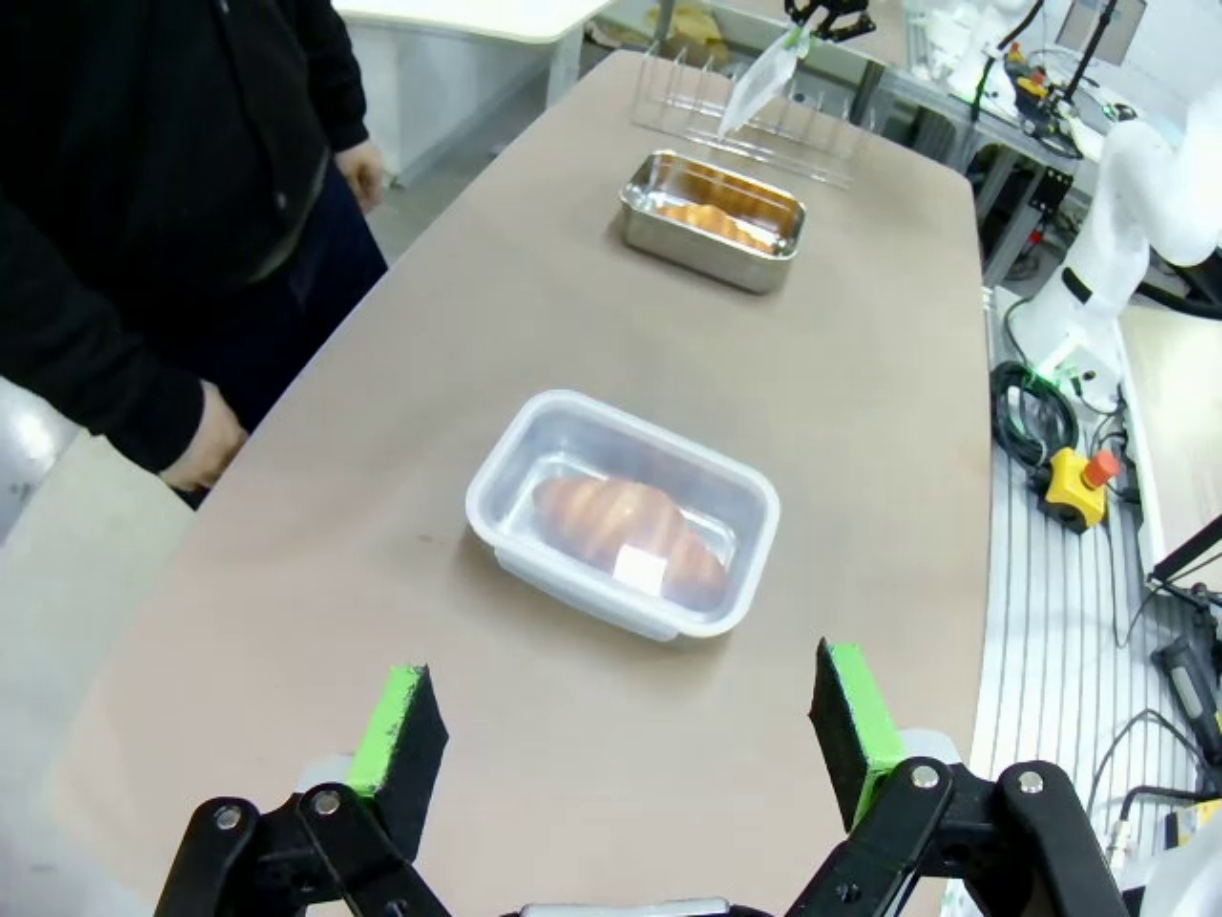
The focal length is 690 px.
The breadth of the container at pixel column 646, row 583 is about 13.6 cm.
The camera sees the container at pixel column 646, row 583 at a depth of 45.0 cm.
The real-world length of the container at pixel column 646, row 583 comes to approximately 19.7 cm.
